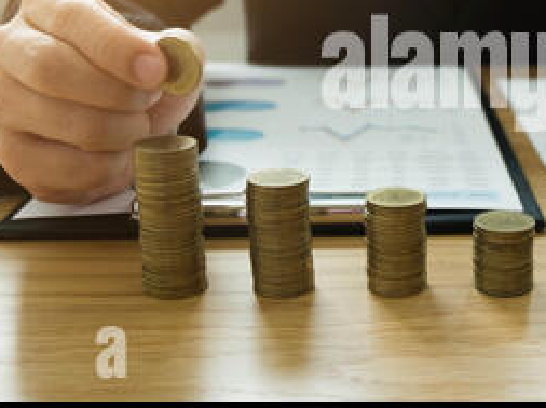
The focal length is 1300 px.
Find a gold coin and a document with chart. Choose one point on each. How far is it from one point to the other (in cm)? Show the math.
Gold coin: at (180, 63), depth ≈ 49.1 cm
Document with chart: at (339, 143), depth ≈ 59.8 cm
Difference across the image ≈ 6.2 cm
Depth difference = 59.8 - 49.1 = 10.7 cm
Straight-line distance = √(difference across the image² + depth difference²) = √(6.2² + 10.7²) = 12.4 cm
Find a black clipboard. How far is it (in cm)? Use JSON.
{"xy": [240, 227], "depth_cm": 50.2}
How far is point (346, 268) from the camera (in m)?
0.477
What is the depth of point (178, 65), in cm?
49.2
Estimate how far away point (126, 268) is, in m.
0.476
